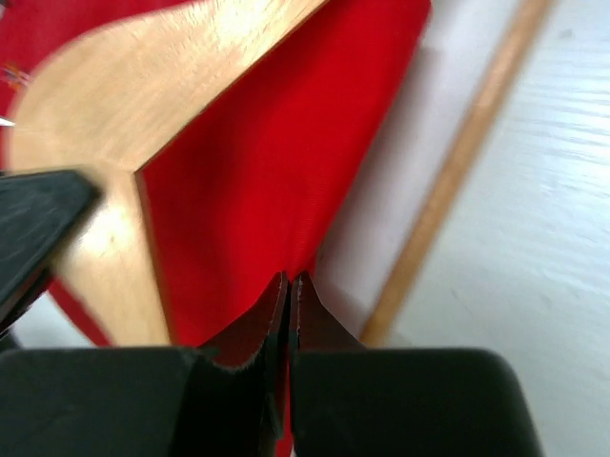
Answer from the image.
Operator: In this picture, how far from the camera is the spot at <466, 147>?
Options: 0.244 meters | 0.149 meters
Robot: 0.149 meters
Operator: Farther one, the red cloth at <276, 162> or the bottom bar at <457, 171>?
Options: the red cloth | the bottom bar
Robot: the red cloth
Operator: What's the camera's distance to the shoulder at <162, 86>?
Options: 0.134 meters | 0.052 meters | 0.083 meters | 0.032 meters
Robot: 0.134 meters
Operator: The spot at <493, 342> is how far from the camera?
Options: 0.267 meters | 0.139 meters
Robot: 0.139 meters
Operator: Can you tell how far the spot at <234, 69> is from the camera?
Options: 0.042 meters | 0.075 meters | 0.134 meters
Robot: 0.134 meters
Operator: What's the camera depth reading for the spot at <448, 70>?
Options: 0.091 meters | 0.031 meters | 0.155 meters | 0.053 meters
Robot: 0.155 meters
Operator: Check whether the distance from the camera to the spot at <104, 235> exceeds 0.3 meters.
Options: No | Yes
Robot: No
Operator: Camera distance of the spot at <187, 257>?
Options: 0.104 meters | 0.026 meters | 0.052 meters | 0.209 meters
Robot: 0.209 meters
